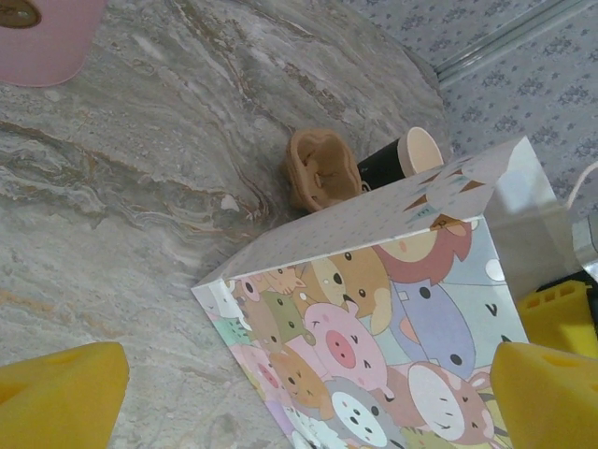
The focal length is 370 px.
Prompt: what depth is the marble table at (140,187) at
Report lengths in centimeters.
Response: Close to 33.2 centimeters.

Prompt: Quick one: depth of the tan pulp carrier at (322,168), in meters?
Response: It's 0.478 meters away.

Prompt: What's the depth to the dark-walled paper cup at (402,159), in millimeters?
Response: Close to 461 millimeters.

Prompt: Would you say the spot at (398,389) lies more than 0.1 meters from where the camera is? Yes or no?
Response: yes

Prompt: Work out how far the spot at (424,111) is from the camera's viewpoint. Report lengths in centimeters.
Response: 77.2 centimeters from the camera.

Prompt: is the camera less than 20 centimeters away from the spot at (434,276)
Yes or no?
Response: yes

